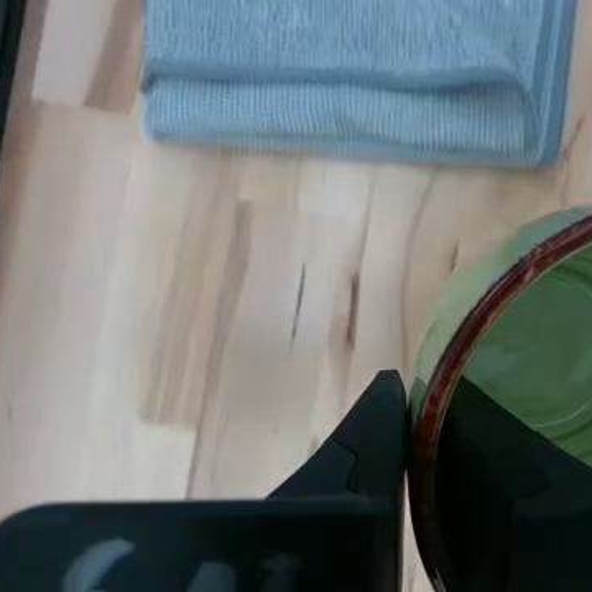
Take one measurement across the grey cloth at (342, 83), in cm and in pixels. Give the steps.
Real size ~ 15.5 cm
Edges: (143, 83), (566, 83)
Size in the image = 566 - 143 = 423 px
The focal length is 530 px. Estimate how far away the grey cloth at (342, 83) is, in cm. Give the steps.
Distance = focal length * real size / size in the image = 530 * 15.5 / 423 = 19.4 cm
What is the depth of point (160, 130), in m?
0.192
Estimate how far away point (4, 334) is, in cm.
20.7
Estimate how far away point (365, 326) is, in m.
0.206
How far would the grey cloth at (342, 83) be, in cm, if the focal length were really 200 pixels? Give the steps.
Distance = focal length * real size / size in the image = 200 * 15.5 / 423 = 7.3 cm
